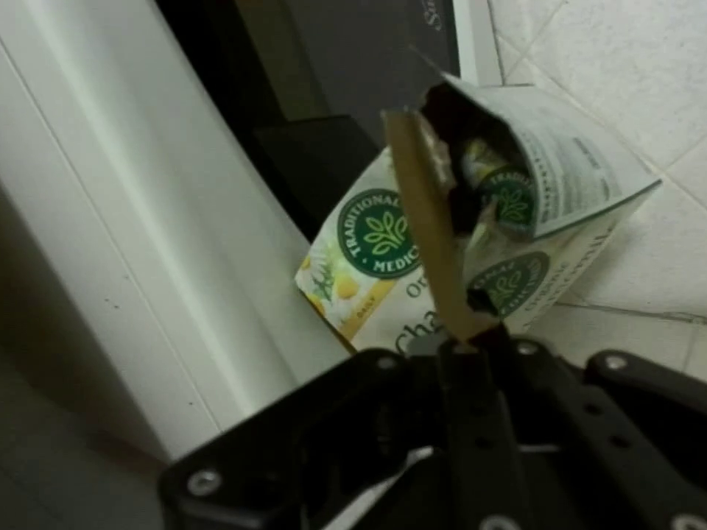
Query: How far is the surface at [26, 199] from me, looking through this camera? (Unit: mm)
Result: about 193 mm
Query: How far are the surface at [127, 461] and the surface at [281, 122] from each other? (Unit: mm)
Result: about 288 mm
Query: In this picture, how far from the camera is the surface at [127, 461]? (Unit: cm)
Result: about 37.2 cm
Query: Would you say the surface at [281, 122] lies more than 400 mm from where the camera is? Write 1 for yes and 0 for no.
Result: 0
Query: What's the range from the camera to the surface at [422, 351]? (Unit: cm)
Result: about 13.7 cm
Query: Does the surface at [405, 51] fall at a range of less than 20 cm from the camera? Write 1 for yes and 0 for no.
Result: 0
